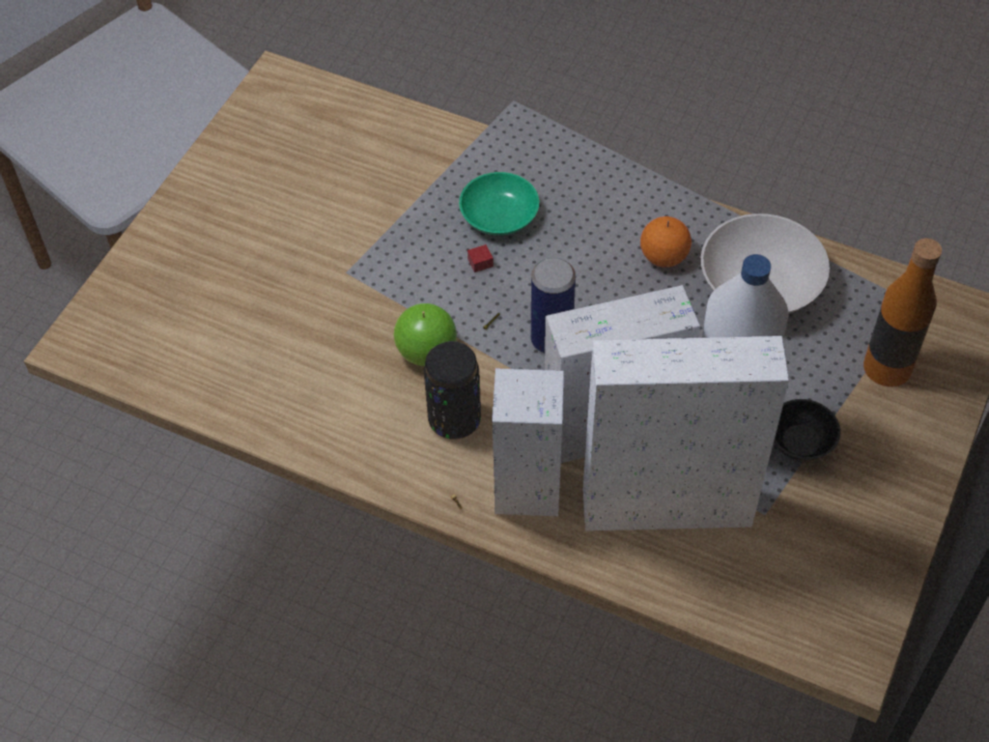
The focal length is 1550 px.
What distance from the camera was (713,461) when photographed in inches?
65.83

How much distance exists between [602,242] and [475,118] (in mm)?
1494

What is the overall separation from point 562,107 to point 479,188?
4.792 ft

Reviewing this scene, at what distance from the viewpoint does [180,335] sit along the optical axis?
196.2cm

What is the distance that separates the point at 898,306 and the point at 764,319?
0.229 m

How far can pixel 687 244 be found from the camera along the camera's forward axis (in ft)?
6.494

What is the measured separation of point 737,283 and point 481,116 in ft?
6.278

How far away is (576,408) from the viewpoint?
69.13 inches

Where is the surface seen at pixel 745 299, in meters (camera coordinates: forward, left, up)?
(1.637, -0.264, 0.076)

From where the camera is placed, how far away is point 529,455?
1.698 meters

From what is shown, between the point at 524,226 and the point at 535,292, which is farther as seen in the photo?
the point at 524,226

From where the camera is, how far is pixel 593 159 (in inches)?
83.56

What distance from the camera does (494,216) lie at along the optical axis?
2061 mm

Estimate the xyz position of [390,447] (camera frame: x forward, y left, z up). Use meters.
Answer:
(1.863, 0.125, -0.092)

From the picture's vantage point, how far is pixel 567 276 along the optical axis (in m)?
1.838

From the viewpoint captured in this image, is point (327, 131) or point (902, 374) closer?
point (902, 374)

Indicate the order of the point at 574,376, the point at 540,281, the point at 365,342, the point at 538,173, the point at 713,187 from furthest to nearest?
the point at 713,187
the point at 538,173
the point at 365,342
the point at 540,281
the point at 574,376
